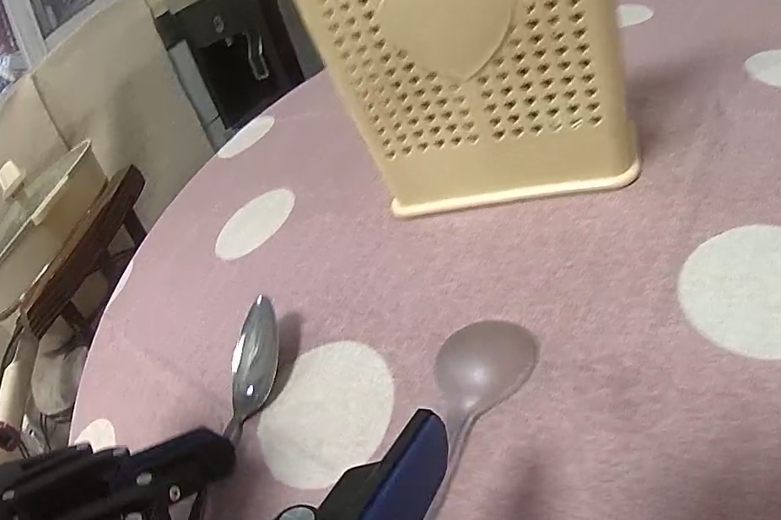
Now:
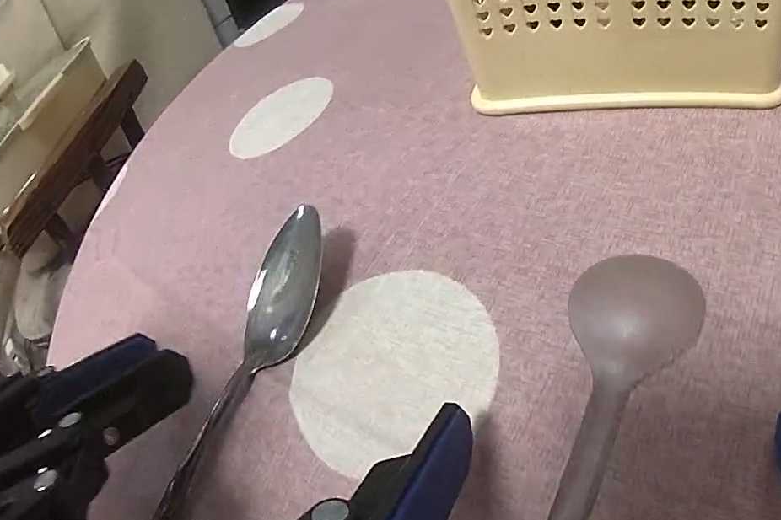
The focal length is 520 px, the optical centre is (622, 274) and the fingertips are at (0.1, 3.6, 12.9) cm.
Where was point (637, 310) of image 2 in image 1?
[484, 361]
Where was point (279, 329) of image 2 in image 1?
[253, 388]
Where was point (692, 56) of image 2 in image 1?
[547, 155]
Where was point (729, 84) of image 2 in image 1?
[582, 173]
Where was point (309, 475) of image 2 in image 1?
[271, 490]
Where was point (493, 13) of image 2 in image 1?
[393, 140]
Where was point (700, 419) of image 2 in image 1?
[524, 439]
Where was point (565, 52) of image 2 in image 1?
[450, 165]
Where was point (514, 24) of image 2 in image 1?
[409, 146]
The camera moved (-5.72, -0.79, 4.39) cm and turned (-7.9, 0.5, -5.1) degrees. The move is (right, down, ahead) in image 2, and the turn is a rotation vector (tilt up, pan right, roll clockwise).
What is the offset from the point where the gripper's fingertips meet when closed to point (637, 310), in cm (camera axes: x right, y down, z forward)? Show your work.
Match in image 1: (484, 361)
Lens distortion: small
With the camera's turn undone = (484, 361) rotated by (7.9, -0.5, 5.1) degrees = (477, 276)
Parallax in x = 477 − 637 = -160 px
Pixels from centre = 477 − 622 = -145 px
Depth = (focal length × move right − pixels from centre × move ahead) ÷ parallax = (520 × (-5.72) − (-145) × 4.39) ÷ (-160) = (-2974.4 − (-636.55)) ÷ (-160) = -2337.85 ÷ (-160) = 14.6 cm
Right of the camera = (x − centre x) × depth ÷ focal length = (637 − 622) × 14.6 ÷ 520 = 0.4 cm
Down from the camera = (y − centre y) × depth ÷ focal length = (310 − 274) × 14.6 ÷ 520 = 1.0 cm
From the fingertips = (right, down, depth) − fingertips = (0.4, 1.0, 14.6) − (0.1, 3.6, 12.9) = (0.3, -2.6, 1.7) cm
Would closing now pinch that exact spot? no
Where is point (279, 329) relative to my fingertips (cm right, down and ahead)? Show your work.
Match in image 1: (253, 388)
Lens distortion: too large to triangulate
Depth by eye ≈ 14.0 cm
Right of the camera ≈ -11.0 cm
Down from the camera ≈ 1.8 cm
From the fingertips = (right, down, depth) − fingertips = (-11.0, 1.8, 14.0) − (0.1, 3.6, 12.9) = (-11.1, -1.8, 1.1) cm
Would closing now pinch that exact spot? no
